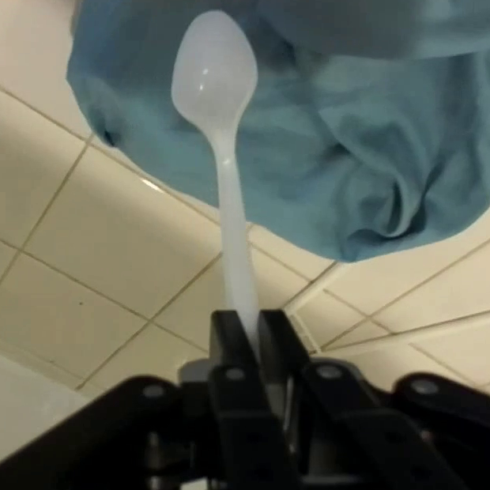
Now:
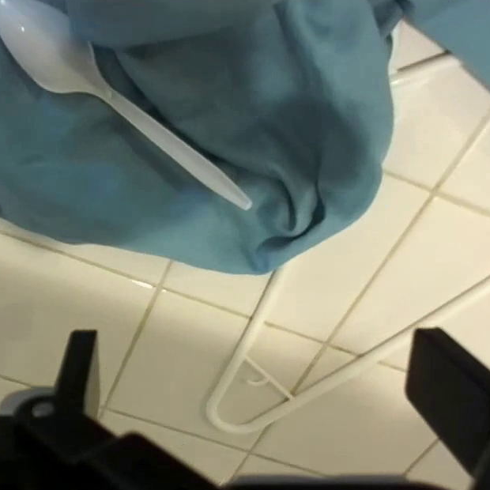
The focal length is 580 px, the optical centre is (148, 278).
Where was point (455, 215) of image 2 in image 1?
out of view
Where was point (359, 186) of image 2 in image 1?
[464, 208]
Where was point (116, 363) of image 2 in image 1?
[177, 287]
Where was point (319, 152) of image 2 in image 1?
[440, 168]
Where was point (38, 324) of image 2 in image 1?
[115, 241]
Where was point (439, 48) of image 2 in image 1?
out of view
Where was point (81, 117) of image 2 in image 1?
hidden
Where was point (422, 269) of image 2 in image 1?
[480, 279]
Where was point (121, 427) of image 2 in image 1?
[160, 339]
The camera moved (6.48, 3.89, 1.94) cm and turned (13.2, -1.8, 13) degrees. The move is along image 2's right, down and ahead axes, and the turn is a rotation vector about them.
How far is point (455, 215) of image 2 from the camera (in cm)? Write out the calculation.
In image 1: out of view, so can't triangulate
Estimated depth ≈ 30.4 cm
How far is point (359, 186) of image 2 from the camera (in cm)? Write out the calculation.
In image 1: (464, 208)
Lens distortion: small
Corrected for the turn = (464, 208) rotated by (-13.2, 1.8, -13) degrees = (474, 269)
Shift in x = 474 − 359 = 115 px
Pixels from centre = 474 − 148 = 326 px
Depth = (focal length × move right − pixels from centre × move ahead) ÷ shift = (580 × 6.48 − 326 × 1.94) ÷ 115 = (3758.4 − 632.44) ÷ 115 = 3125.96 ÷ 115 = 27.2 cm
